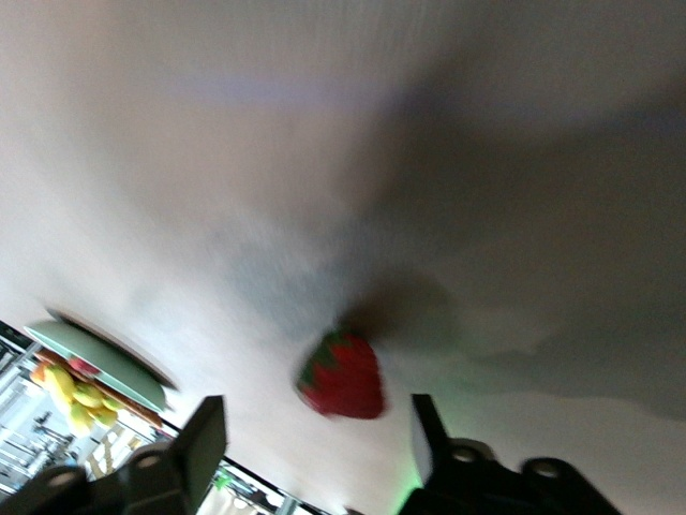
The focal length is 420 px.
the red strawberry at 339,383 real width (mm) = 31
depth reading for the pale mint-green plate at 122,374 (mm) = 462
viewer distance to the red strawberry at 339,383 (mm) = 161
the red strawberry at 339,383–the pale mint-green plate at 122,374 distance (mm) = 398
